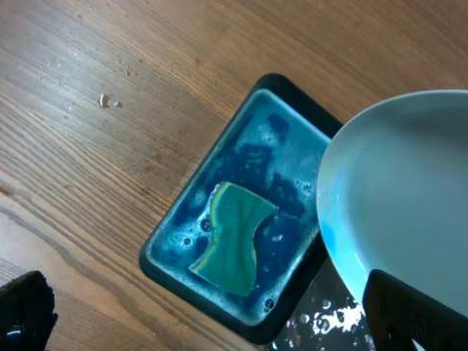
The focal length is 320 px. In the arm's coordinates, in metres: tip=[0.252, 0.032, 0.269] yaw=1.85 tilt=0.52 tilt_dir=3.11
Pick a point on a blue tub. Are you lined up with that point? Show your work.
Blue tub: pixel (187, 210)
Spot straight below the gripper: (165, 212)
Gap right in the image: about 0.026 m
Gap up in the image: about 0.003 m
Image right, in the arm's axes = (cos(yaw), sin(yaw)) = (cos(1.85), sin(1.85)) = (-0.276, 0.961)
Image up, in the arm's axes = (-sin(yaw), cos(yaw)) = (-0.961, -0.276)
Move = gap right * image right + gap up * image up = 0.026 * (-0.276, 0.961) + 0.003 * (-0.961, -0.276) = (-0.010, 0.024) m
Target = tip + move = (0.252, 0.032) + (-0.010, 0.024) = (0.242, 0.056) m
Length of the move = sqrt((-0.010)^2 + 0.024^2) = 0.026 m
Lined up (within 0.02 m)? 0.026 >= 0.02, so no
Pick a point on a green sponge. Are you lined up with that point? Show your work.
Green sponge: pixel (234, 239)
Spot straight below the gripper: (165, 212)
Gap right in the image: about 0.080 m
Gap up in the image: about -0.031 m
Image right, in the arm's axes = (cos(yaw), sin(yaw)) = (cos(1.85), sin(1.85)) = (-0.276, 0.961)
Image up, in the arm's axes = (-sin(yaw), cos(yaw)) = (-0.961, -0.276)
Move = gap right * image right + gap up * image up = 0.080 * (-0.276, 0.961) + (-0.031) * (-0.961, -0.276) = (0.008, 0.085) m
Target = tip + move = (0.252, 0.032) + (0.008, 0.085) = (0.260, 0.117) m
Length of the move = sqrt(0.008^2 + 0.085^2) = 0.085 m
Lined up (within 0.02 m)? 0.085 >= 0.02, so no
